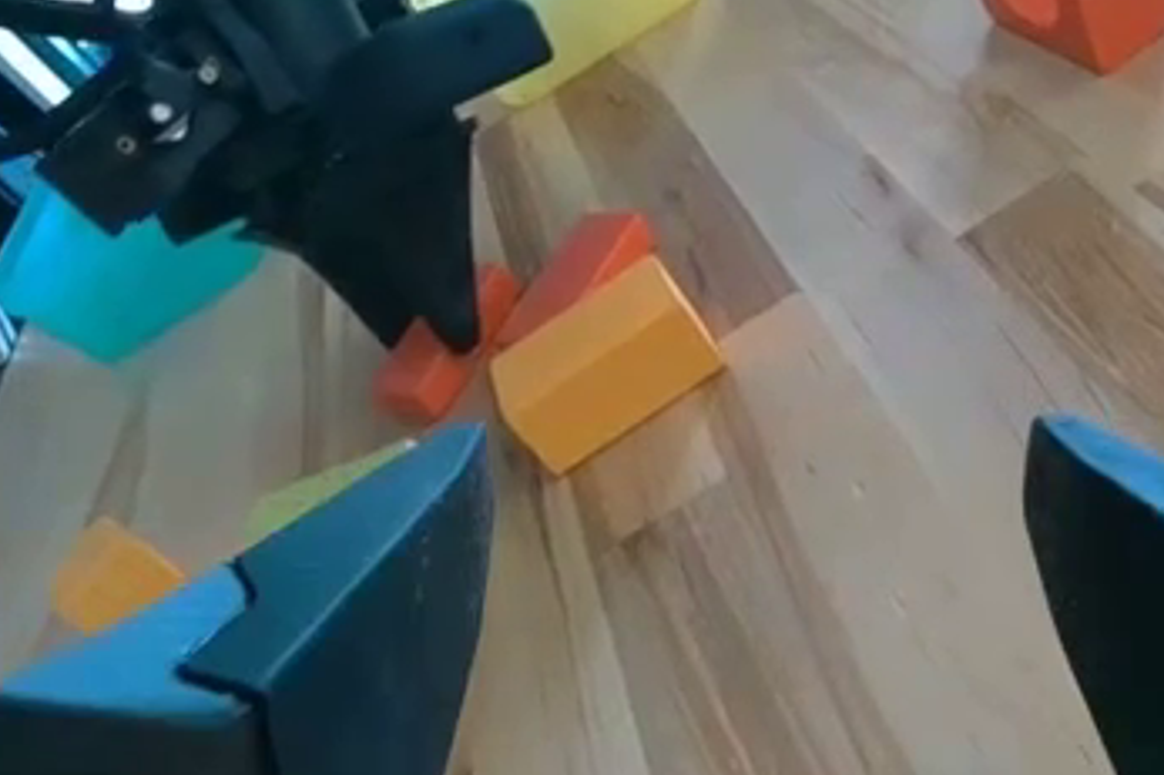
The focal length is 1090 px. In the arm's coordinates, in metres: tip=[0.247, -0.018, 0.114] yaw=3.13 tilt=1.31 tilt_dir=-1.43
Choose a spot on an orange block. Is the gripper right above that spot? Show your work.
Orange block: at (1091, 8)
Going straight down, the gripper lands: below the picture
Offset right in the picture ≈ 0.074 m
Offset up in the picture ≈ 0.226 m
Picture right, in the arm's axes = (cos(yaw), sin(yaw)) = (cos(3.13), sin(3.13)) = (-1.000, 0.012)
Picture up, in the arm's axes = (-sin(yaw), cos(yaw)) = (-0.012, -1.000)
Move = offset right × picture right + offset up × picture up = 0.074 × (-1.000, 0.012) + 0.226 × (-0.012, -1.000) = (-0.077, -0.225) m
Goal = tip + move = (0.247, -0.018) + (-0.077, -0.225) = (0.170, -0.243) m
Length of the move = √((-0.077)² + (-0.225)²) = 0.238 m
Lined up (within 0.02 m)? 0.238 ≥ 0.02, so no
